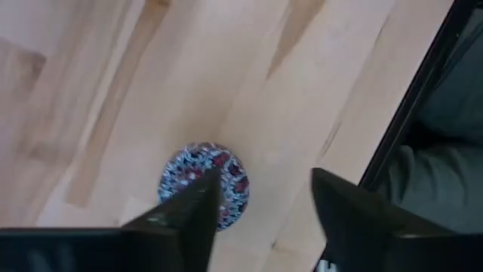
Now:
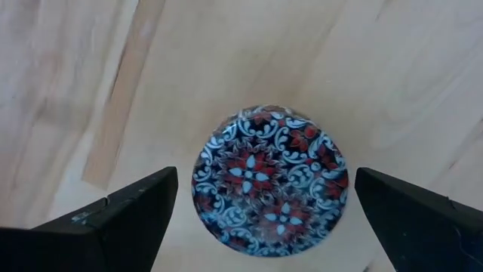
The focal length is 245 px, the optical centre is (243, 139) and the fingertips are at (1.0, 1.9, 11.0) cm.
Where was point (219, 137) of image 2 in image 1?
[174, 164]
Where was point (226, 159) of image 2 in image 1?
[176, 177]
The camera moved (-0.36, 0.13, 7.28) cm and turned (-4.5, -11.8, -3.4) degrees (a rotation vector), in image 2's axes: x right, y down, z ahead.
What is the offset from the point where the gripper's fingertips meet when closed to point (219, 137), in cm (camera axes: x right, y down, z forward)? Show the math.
Same point in image 1: (174, 164)
Lens distortion: small
Corrected for the turn = (174, 164) rotated by (4.5, 11.8, 3.4) degrees = (226, 142)
Shift in x = 226 - 219 = 7 px, too small to triangulate
Depth by eye ~ 9.1 cm
Right of the camera = (x - centre x) * depth / focal length = (219 - 243) * 9.1 / 245 = -0.9 cm
Down from the camera = (y - centre y) * depth / focal length = (137 - 139) * 9.1 / 245 = -0.1 cm
Offset = (right, down, depth) - fingertips = (-0.9, -0.1, 9.1) - (1.0, 1.9, 11.0) = (-1.9, -2.0, -1.9) cm
Between the fingers? no
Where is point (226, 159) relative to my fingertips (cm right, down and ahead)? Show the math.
Same point in image 1: (176, 177)
Lens distortion: small
Corrected for the turn = (176, 177) rotated by (4.5, 11.8, 3.4) degrees = (227, 154)
Shift in y = 154 - 159 = -5 px, too small to triangulate
Depth by eye ~ 9.3 cm
Right of the camera = (x - centre x) * depth / focal length = (226 - 243) * 9.3 / 245 = -0.6 cm
Down from the camera = (y - centre y) * depth / focal length = (159 - 139) * 9.3 / 245 = 0.8 cm
Offset = (right, down, depth) - fingertips = (-0.6, 0.8, 9.3) - (1.0, 1.9, 11.0) = (-1.6, -1.1, -1.7) cm
Between the fingers? maybe
